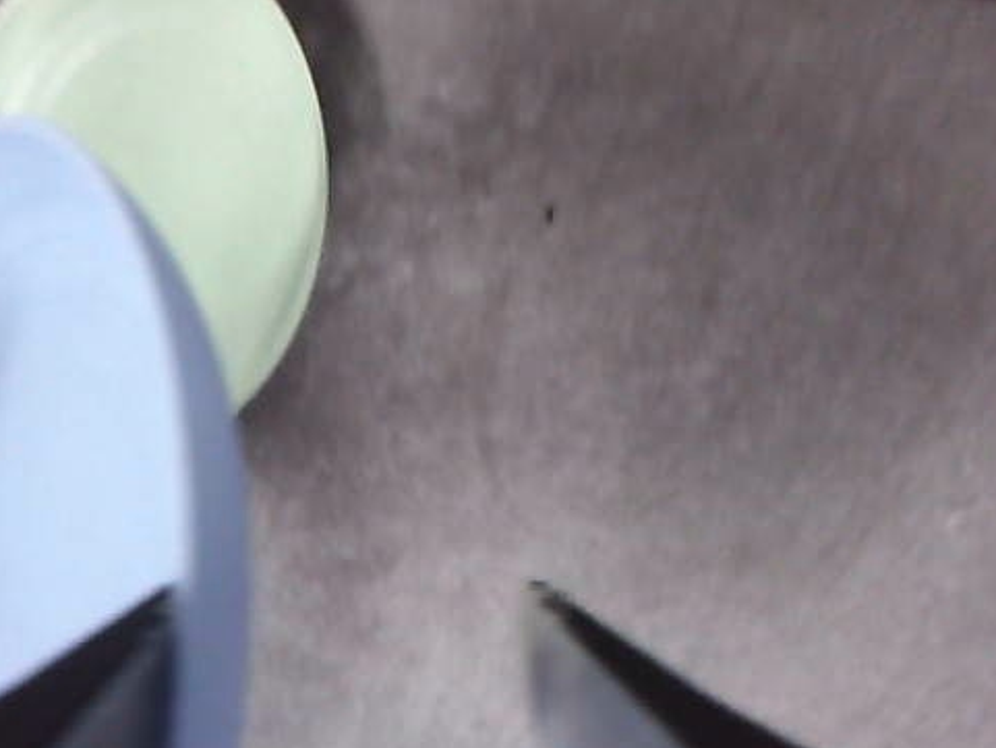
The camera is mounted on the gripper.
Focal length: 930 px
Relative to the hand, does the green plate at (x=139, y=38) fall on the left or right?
left

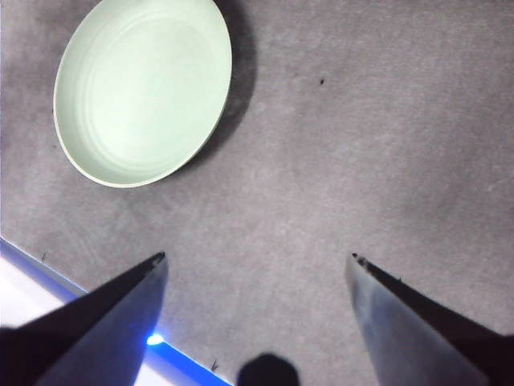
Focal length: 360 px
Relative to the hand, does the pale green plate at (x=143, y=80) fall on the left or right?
left

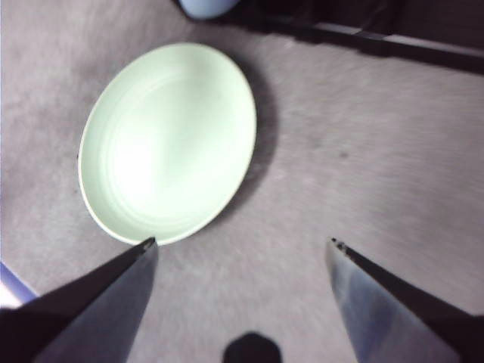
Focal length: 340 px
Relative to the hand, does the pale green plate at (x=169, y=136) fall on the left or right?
left

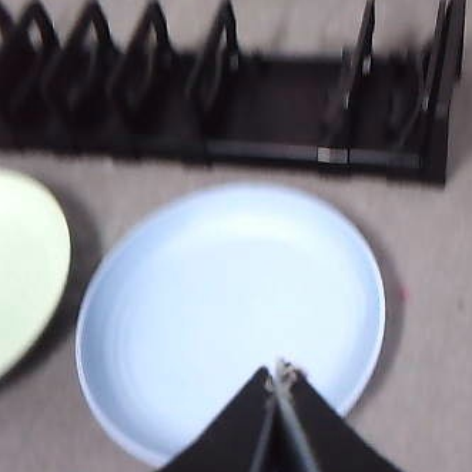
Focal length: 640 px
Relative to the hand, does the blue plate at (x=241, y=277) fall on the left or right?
left

